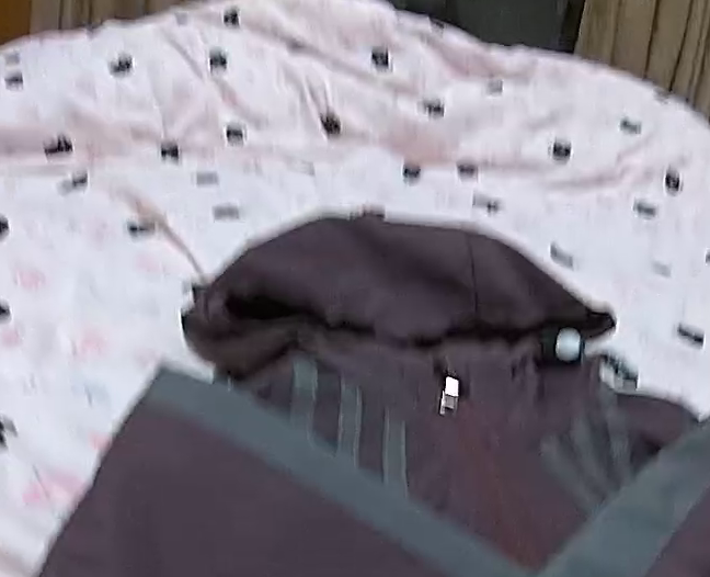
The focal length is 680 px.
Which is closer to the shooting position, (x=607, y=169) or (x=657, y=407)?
(x=657, y=407)

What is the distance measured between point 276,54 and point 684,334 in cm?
62.0

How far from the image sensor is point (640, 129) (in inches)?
35.19

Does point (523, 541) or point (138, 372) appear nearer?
point (523, 541)

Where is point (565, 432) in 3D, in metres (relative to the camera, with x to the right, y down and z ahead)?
(0.093, 0.060, 0.280)

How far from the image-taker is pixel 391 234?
427 millimetres

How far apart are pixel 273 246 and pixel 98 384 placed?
0.138 m

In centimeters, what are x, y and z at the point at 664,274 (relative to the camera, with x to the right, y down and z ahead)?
(29.9, -2.3, 60.8)

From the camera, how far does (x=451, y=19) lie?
2.082 m

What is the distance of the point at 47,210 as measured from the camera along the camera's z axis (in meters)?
0.525

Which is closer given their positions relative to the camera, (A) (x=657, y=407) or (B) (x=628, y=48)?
(A) (x=657, y=407)

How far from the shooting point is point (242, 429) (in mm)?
215

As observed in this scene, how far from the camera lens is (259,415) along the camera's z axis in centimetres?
22.2

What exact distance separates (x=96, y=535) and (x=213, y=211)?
0.423 metres

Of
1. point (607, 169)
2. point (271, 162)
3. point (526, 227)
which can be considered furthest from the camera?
point (607, 169)

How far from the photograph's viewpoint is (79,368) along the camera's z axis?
0.311m

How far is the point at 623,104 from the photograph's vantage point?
928 millimetres

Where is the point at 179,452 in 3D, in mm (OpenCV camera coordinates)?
(-55, 51, 202)

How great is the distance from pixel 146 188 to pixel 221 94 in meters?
0.251

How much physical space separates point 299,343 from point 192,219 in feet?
0.904

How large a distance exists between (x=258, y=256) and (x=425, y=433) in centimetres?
16.2

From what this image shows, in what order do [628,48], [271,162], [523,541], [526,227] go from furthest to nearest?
1. [628,48]
2. [271,162]
3. [526,227]
4. [523,541]

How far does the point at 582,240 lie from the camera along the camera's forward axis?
0.633m
